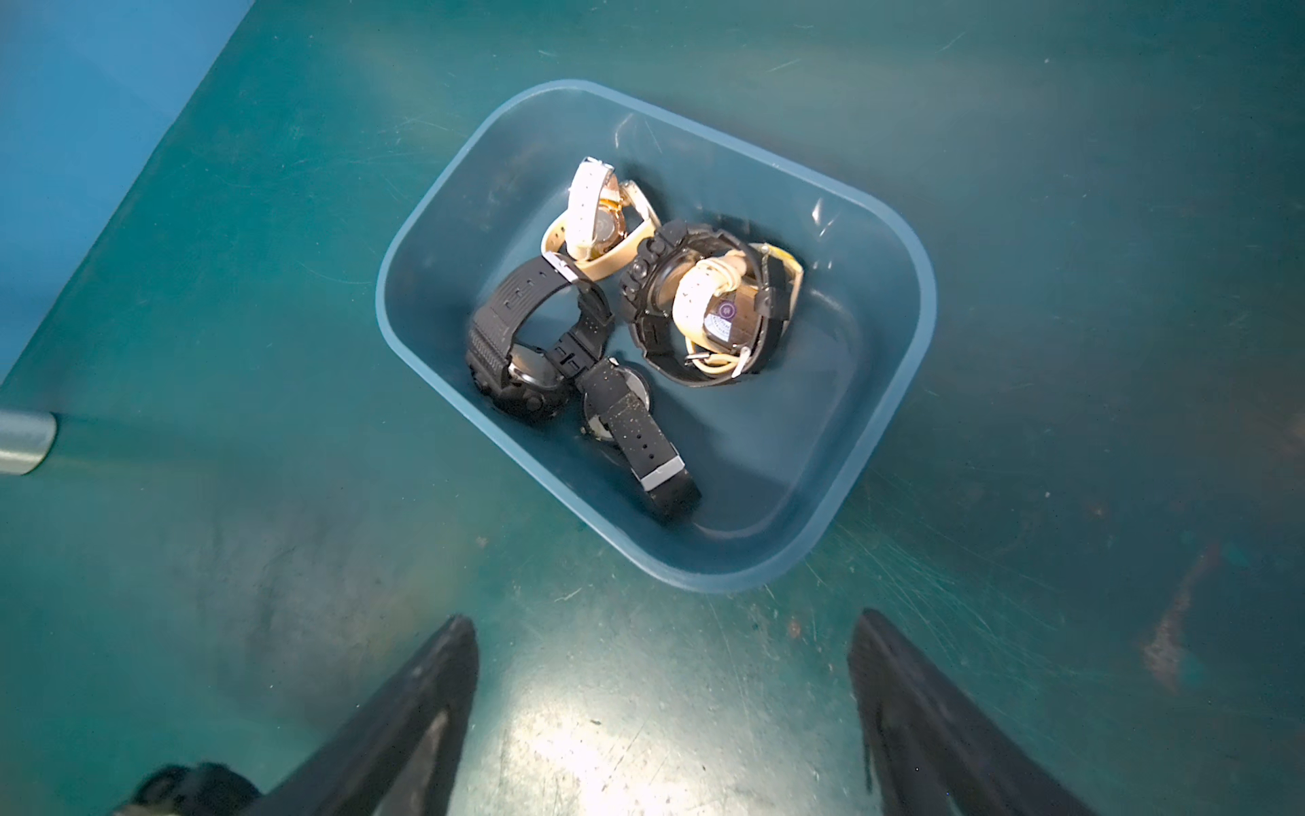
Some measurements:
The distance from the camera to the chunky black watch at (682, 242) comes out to 219 millimetres.
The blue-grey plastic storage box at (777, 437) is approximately 170 millimetres in width.
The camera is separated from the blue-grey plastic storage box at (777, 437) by 234 millimetres.
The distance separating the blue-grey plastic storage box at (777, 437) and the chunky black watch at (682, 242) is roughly 103 millimetres.
